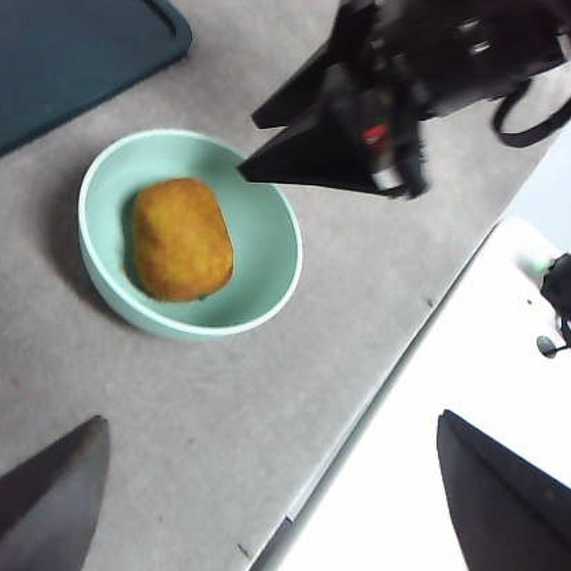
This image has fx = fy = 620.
Camera view: the bowl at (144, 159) left or right of the gripper?
It's left for the bowl.
Estimate how much forward motion is left before the fingertips draw level with the bowl. (in cm)
24.3 centimetres or so.
up or down in the picture so the gripper points at the bowl
Up in the wrist-cam view.
